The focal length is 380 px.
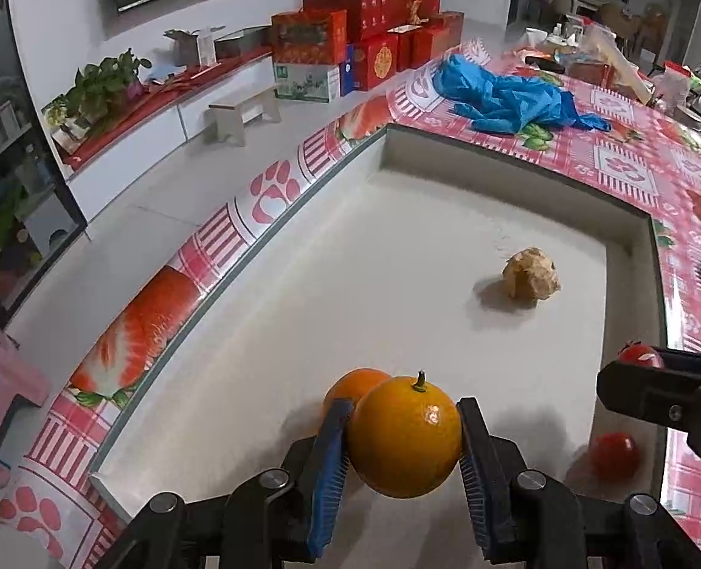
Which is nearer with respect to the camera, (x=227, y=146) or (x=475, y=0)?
(x=227, y=146)

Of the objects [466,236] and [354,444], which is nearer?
[354,444]

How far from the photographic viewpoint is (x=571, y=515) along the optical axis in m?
0.06

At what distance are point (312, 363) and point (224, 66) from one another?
1693 mm

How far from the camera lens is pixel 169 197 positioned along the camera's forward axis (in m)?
1.27

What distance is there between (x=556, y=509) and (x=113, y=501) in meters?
0.16

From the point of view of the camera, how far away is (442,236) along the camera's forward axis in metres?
0.23

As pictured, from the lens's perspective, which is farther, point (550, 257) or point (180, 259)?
point (550, 257)

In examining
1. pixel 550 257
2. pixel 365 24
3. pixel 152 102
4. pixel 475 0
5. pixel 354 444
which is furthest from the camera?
pixel 475 0

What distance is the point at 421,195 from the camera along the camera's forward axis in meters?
0.26

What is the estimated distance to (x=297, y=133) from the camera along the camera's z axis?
1.51 metres

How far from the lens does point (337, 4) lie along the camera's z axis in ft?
5.05

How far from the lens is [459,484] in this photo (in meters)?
0.14

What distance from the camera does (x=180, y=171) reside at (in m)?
1.38

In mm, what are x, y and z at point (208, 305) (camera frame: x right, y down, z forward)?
(-66, 9, 166)

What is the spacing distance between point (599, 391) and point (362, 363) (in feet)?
0.35

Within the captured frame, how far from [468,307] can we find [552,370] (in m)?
0.06

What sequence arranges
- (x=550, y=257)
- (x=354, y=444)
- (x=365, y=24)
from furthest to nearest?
(x=365, y=24) → (x=550, y=257) → (x=354, y=444)

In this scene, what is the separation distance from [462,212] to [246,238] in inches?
5.64

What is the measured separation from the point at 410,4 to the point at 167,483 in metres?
2.71

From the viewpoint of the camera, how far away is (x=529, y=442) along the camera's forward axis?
5.65 inches

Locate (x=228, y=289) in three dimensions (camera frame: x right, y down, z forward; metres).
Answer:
(-0.059, 0.002, 0.174)

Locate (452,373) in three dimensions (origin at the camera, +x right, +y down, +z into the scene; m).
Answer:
(0.048, 0.042, 0.169)
